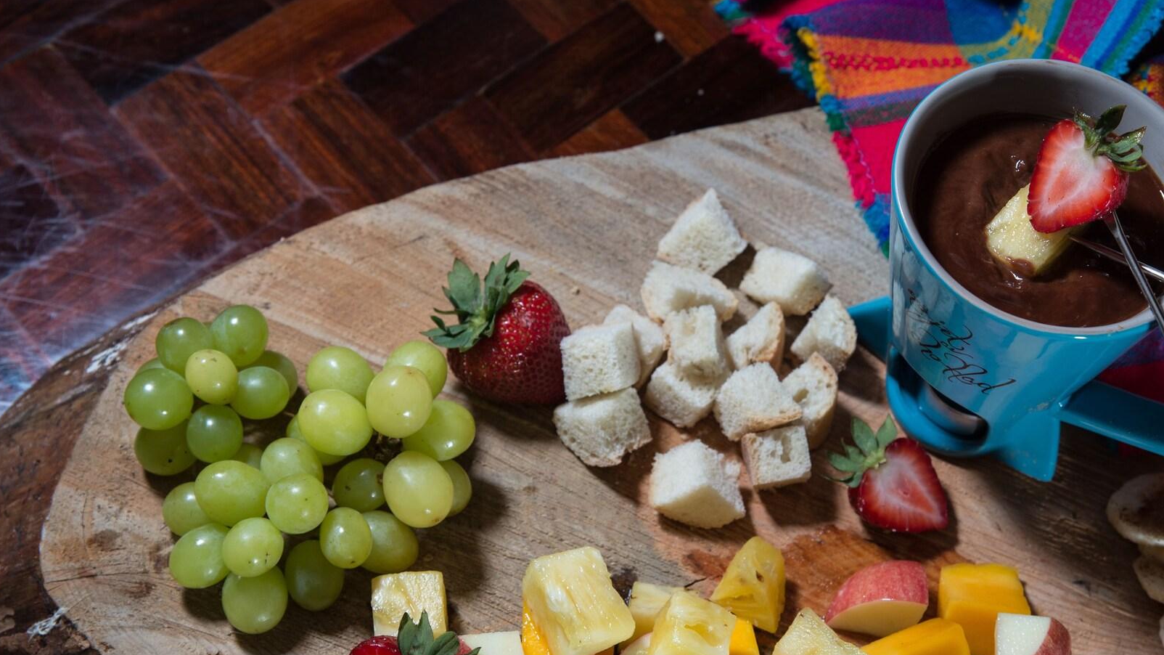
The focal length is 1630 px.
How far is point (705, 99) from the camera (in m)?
0.748
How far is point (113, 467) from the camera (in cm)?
55.1
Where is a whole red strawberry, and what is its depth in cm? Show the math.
Position in the image: (503, 335)
Endpoints: (456, 260), (546, 404)
Span in pixels = √((546 - 456)² + (404 - 260)²) = 170 px
Physical span ≈ 5.9 cm
Depth = focal length · physical span / span in pixels = 1630 · 5.9 / 170 = 56.6 cm
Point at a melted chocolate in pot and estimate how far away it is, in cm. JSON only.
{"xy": [990, 184], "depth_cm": 52.1}
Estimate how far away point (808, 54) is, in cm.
67.7
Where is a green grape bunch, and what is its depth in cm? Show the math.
Position in the image: (300, 470)
Endpoints: (134, 438), (471, 491)
Span in pixels = √((471 - 134)² + (491 - 438)²) = 341 px
Physical span ≈ 11.4 cm
Depth = focal length · physical span / span in pixels = 1630 · 11.4 / 341 = 54.5 cm
